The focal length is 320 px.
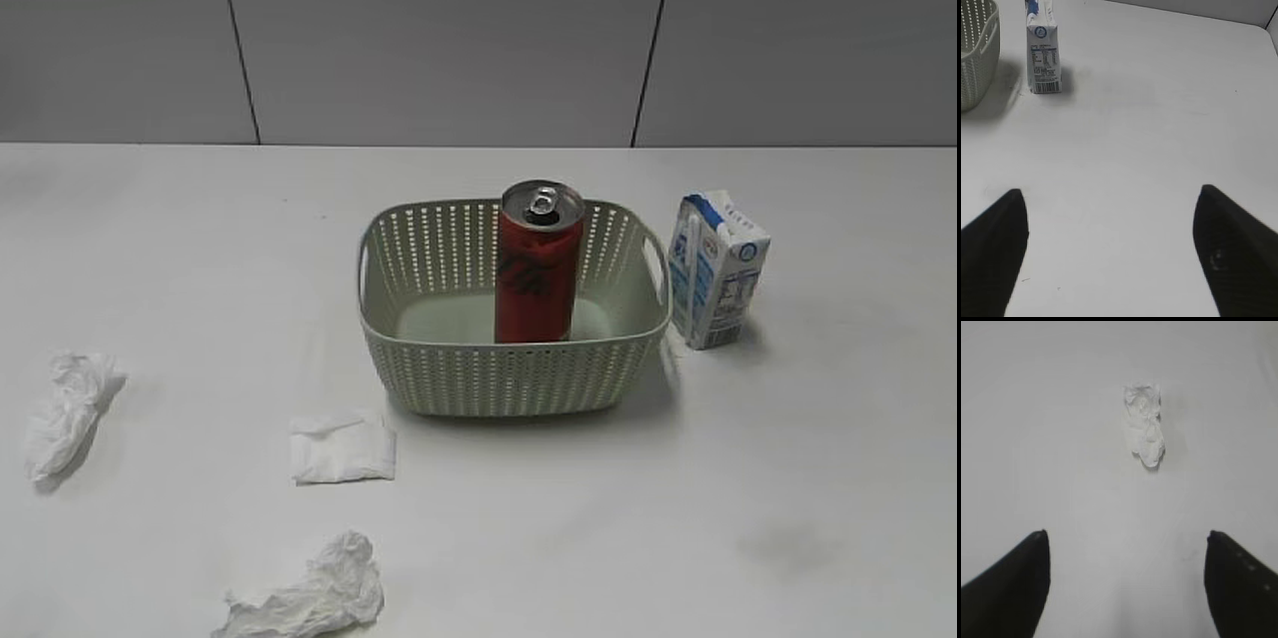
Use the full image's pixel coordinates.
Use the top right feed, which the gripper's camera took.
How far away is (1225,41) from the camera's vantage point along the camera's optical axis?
22.36 inches

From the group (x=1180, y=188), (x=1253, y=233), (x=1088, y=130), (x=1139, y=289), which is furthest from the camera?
(x=1088, y=130)

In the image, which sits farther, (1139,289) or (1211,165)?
(1211,165)

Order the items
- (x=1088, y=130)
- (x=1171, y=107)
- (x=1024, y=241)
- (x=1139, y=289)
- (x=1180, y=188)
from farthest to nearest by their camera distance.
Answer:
(x=1171, y=107), (x=1088, y=130), (x=1180, y=188), (x=1139, y=289), (x=1024, y=241)

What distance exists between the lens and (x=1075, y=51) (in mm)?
509

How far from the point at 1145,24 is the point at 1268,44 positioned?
22.2 cm

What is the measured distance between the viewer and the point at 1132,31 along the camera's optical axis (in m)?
0.560

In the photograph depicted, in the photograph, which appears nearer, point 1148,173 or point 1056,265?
point 1056,265

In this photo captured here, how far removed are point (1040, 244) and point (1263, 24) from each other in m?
0.565

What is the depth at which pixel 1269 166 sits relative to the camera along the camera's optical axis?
1.336 feet

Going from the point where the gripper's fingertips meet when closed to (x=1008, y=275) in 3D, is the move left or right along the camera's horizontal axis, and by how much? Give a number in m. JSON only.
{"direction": "left", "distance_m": 0.032}

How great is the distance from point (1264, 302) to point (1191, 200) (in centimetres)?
29.4

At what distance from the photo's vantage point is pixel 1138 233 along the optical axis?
336 mm

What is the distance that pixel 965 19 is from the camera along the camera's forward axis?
0.438m

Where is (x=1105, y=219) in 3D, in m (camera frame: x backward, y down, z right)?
(-0.341, 0.064, -0.015)

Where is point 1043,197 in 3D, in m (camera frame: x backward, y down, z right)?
(-0.349, 0.041, -0.082)

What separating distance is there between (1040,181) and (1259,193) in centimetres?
25.1

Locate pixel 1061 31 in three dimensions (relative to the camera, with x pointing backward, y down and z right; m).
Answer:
(-0.539, -0.214, -0.098)

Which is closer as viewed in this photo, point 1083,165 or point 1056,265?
point 1056,265

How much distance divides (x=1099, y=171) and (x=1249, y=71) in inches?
12.36

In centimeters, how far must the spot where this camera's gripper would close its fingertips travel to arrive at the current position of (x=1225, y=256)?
4.2

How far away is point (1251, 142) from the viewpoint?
429 mm

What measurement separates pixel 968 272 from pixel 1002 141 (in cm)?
33.6

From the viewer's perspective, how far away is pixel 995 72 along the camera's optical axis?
0.460 metres

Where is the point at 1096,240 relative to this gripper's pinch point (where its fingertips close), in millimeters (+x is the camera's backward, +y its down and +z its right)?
(-204, 61, -20)

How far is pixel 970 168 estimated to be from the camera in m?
0.361

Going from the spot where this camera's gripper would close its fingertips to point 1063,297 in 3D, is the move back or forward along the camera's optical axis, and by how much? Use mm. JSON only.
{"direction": "forward", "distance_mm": 170}
